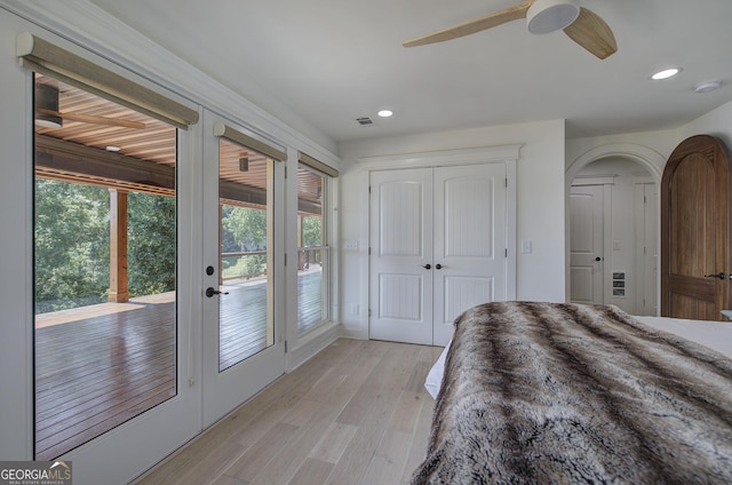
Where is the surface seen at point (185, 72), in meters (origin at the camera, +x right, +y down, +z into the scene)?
(-1.05, -0.99, 1.78)

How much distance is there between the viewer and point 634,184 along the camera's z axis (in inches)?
177

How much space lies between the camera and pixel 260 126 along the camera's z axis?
2414mm

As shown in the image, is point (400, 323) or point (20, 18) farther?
point (400, 323)

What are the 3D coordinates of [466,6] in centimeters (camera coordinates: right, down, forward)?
(52, -122, 157)

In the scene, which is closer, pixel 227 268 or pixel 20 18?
pixel 20 18

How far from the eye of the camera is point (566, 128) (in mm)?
3309

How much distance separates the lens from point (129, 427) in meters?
1.53

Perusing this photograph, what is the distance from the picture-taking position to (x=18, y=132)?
116cm

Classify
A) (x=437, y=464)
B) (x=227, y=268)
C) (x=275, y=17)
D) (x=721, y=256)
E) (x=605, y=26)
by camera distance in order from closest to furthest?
1. (x=437, y=464)
2. (x=605, y=26)
3. (x=275, y=17)
4. (x=227, y=268)
5. (x=721, y=256)

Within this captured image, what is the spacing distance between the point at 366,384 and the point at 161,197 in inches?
81.0

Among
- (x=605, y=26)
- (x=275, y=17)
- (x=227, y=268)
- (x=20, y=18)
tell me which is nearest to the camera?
(x=20, y=18)

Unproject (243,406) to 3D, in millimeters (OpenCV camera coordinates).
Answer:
(-906, 1210, 2250)

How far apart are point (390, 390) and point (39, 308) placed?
2190 millimetres

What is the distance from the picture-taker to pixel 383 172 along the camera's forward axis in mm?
3703

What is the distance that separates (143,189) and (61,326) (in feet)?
2.44

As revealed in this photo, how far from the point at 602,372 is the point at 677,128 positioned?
3.92m

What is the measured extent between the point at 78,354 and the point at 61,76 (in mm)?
1208

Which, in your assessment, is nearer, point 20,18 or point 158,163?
point 20,18

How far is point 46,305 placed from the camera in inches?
50.0

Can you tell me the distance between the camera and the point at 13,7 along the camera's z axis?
1138mm

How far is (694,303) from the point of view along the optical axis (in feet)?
9.50

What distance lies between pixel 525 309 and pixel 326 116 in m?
2.45
